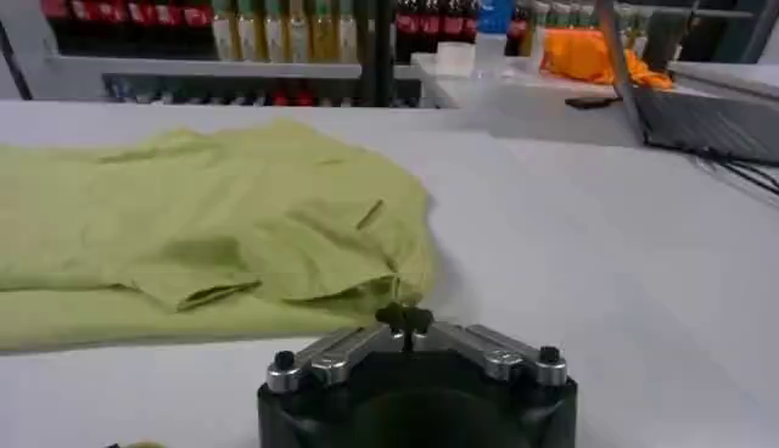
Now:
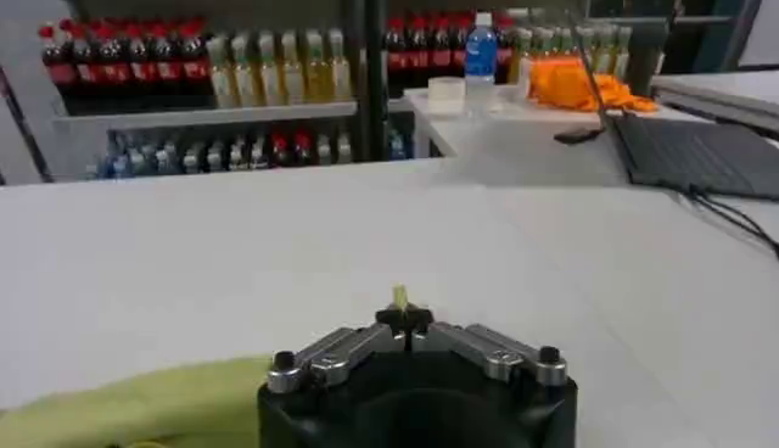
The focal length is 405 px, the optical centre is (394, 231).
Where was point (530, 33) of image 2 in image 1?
[546, 6]
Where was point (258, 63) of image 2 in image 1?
[262, 16]
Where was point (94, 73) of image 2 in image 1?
[89, 11]
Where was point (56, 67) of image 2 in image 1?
[49, 1]
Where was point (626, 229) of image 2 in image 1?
[640, 184]
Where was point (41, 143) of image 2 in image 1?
[30, 80]
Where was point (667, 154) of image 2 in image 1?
[686, 122]
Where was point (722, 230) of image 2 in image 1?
[744, 192]
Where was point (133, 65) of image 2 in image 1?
[130, 5]
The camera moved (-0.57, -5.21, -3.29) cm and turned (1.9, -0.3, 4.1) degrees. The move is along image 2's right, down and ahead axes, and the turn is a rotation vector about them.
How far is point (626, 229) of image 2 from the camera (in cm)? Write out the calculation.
Same point in image 1: (640, 184)
Lens distortion: small
Corrected for the turn = (640, 184) rotated by (-1.9, 0.3, -4.1) degrees = (638, 180)
Parallax in y = 180 - 229 = -49 px
Pixels from centre = 180 - 231 = -51 px
Depth = (focal length * move down - pixels from centre * move ahead) / parallax = (405 * (-5.21) - (-51) * (-3.29)) / (-49) = (-2110.05 - 167.79) / (-49) = -2277.84 / (-49) = 46.5 cm
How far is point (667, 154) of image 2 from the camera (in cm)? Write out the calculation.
Same point in image 1: (686, 122)
Lens distortion: small
Corrected for the turn = (686, 122) rotated by (-1.9, 0.3, -4.1) degrees = (679, 115)
Parallax in y = 115 - 154 = -39 px
Pixels from centre = 115 - 231 = -116 px
Depth = (focal length * move down - pixels from centre * move ahead) / parallax = (405 * (-5.21) - (-116) * (-3.29)) / (-39) = (-2110.05 - 381.64) / (-39) = -2491.69 / (-39) = 63.9 cm
